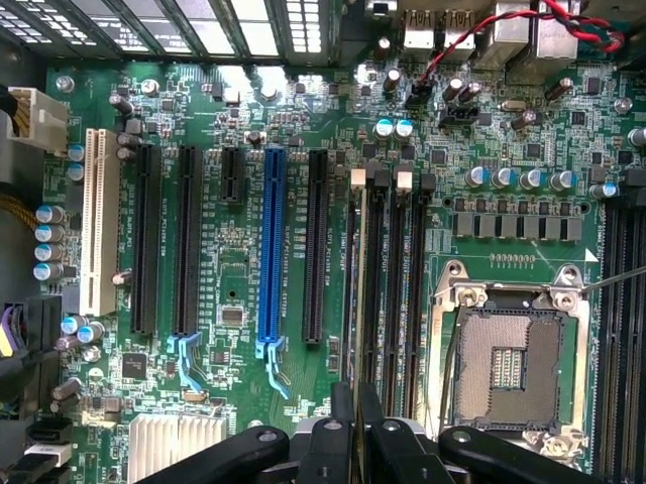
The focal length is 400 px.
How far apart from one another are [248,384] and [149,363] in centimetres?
5.0

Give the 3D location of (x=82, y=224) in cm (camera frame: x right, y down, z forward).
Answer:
(-11.7, -1.1, 19.3)

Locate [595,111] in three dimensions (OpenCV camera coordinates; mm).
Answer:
(132, -66, 191)

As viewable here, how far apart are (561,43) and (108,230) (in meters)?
0.214

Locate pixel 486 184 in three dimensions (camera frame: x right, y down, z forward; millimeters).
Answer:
(79, -30, 192)

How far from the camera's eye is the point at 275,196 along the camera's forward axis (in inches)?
7.32

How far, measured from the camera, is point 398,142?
0.632ft

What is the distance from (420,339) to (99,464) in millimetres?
171

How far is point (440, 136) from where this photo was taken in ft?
0.631

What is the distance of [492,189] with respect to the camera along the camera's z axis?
7.55 inches

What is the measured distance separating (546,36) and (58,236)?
23.6 centimetres

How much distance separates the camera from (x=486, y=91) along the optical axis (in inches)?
7.55

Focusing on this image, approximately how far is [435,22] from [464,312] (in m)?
0.134

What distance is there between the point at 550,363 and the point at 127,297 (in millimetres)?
209

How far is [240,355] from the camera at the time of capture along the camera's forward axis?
19.4cm

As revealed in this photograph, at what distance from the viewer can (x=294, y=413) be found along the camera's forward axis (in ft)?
0.638

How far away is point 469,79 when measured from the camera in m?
0.192

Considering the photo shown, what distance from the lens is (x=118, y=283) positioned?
0.186 metres
